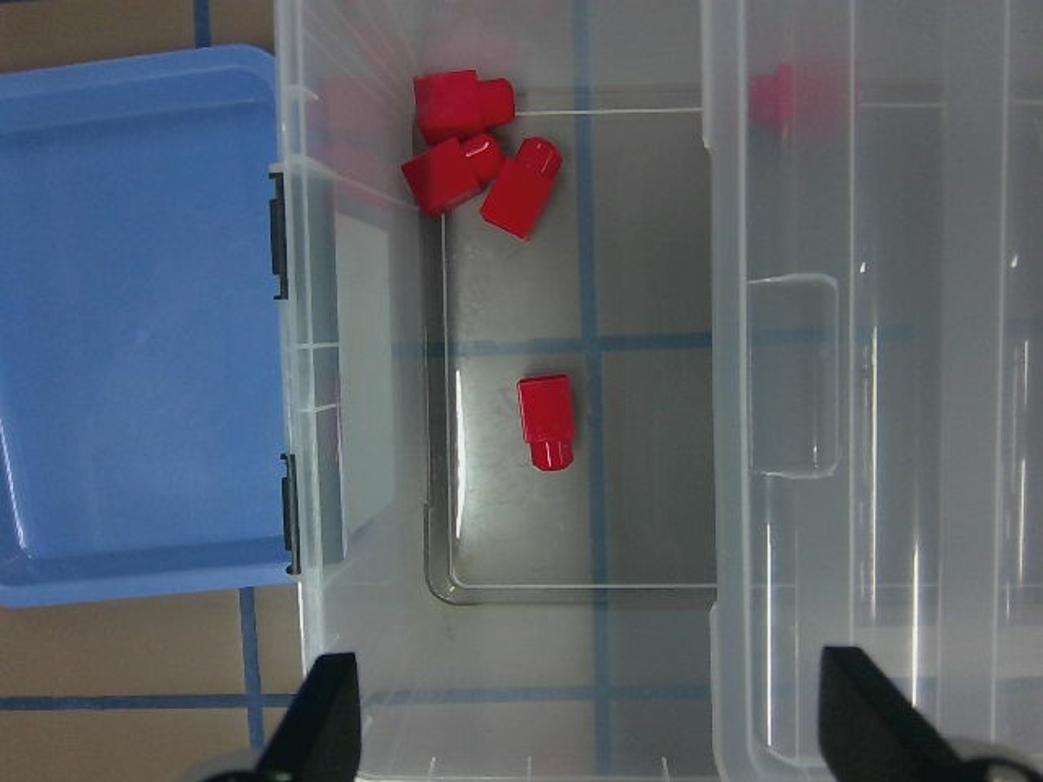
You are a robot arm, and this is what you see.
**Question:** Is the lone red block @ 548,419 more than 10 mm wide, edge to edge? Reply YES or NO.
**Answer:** YES

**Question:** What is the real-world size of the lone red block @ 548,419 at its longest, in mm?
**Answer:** 58 mm

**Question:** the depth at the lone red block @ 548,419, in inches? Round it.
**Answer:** 18 in

